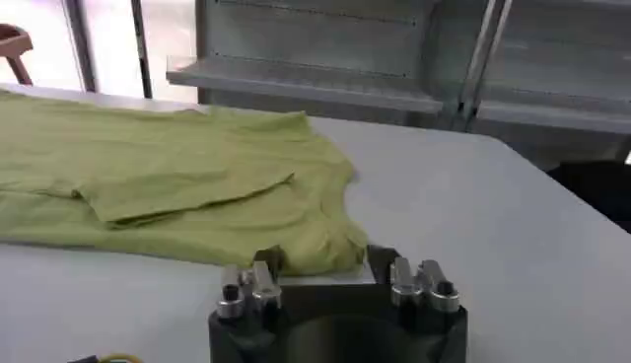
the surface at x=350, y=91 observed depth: 41.9 in
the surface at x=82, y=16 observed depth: 61.2 in
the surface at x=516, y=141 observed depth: 57.2 in
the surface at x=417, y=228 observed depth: 11.1 in
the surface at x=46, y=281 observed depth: 7.5 in
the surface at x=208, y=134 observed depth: 16.8 in
